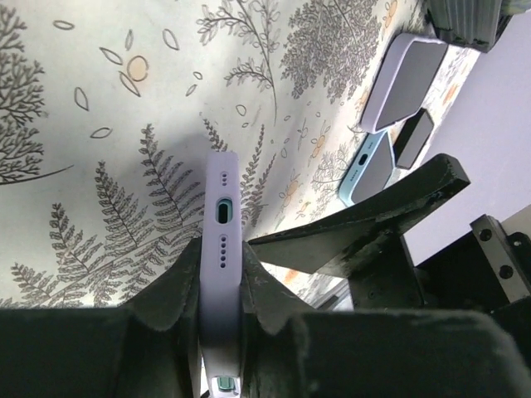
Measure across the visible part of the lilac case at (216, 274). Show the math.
Physical size ≈ 1.1 cm
Opposite edges: (200, 274), (242, 275)
Size in the image = √((242 − 200)² + (275 − 274)²) = 42 px
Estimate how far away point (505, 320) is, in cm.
14.0
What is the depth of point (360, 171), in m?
0.313
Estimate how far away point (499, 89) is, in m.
0.649
